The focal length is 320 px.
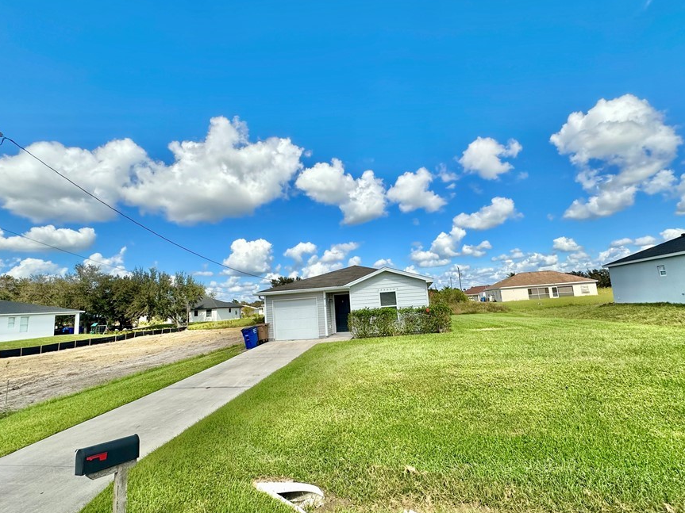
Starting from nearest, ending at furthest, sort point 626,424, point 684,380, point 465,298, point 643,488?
point 643,488, point 626,424, point 684,380, point 465,298

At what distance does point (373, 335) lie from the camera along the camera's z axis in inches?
578

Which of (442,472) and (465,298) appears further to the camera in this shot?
(465,298)

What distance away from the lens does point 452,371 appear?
708 cm

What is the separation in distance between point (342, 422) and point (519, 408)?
2.72m

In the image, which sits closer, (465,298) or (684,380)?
(684,380)

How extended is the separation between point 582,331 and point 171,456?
42.8ft

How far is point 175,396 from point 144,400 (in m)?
0.66

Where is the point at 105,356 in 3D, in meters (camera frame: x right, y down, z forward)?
(-13.41, 5.73, 18.68)

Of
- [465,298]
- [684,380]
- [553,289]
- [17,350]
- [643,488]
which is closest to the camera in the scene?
[643,488]

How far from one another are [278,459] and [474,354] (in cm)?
636

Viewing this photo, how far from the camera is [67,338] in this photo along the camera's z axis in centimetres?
3509

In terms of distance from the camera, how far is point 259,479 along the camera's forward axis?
3594 millimetres

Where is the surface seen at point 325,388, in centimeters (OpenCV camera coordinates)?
(-36, 285, 691)

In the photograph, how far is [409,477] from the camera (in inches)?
135

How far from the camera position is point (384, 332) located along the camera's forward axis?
47.8ft

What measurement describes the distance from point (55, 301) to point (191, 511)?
62425 mm

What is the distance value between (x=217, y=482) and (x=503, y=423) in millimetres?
3739

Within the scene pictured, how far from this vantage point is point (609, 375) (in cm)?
578

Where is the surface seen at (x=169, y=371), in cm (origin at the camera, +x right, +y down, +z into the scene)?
(-589, 397, 1121)

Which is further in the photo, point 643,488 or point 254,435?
point 254,435

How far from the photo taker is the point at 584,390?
17.2 feet

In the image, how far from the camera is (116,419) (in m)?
6.40
